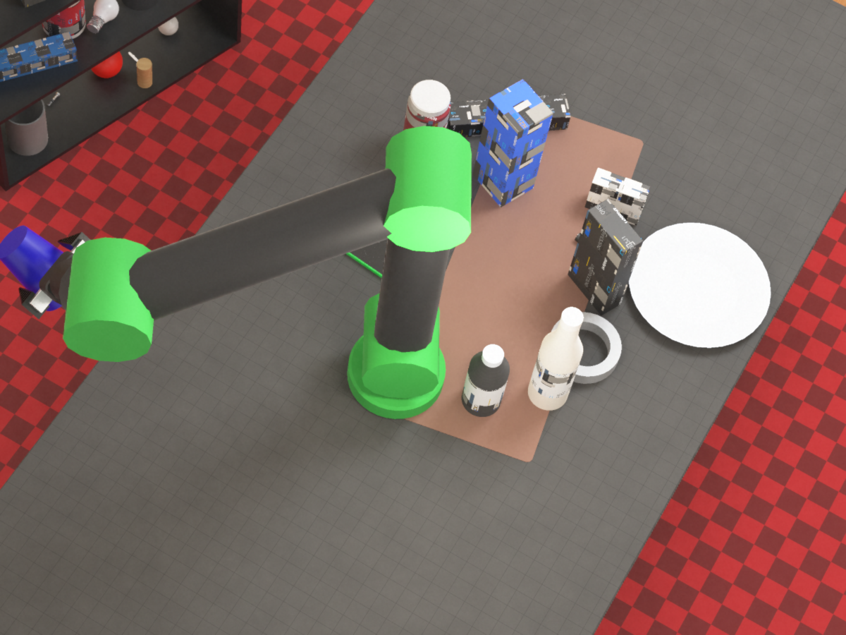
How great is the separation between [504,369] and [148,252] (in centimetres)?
60.0

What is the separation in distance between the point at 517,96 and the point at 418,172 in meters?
0.55

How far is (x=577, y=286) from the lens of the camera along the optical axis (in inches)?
123.83

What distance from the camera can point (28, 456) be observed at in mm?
2925

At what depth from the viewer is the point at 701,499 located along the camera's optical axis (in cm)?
388.2

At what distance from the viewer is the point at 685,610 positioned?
3770mm

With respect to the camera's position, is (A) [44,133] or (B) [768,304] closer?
(B) [768,304]

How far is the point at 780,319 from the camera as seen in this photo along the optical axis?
4.09 m

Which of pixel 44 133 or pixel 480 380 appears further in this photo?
pixel 44 133

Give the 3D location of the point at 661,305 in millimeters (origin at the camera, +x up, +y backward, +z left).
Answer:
(19, -3141, -364)

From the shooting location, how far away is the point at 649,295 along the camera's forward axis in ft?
10.31

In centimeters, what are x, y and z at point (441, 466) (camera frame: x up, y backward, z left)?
(-21.5, -298.0, -2.7)

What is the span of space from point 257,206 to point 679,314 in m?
0.67

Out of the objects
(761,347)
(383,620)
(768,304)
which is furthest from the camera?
(761,347)

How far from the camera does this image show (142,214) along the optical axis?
13.348 ft

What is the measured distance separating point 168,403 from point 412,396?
35.6 cm

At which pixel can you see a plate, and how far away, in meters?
(700, 285), 3.167 meters

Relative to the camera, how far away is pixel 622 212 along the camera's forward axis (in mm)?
3194
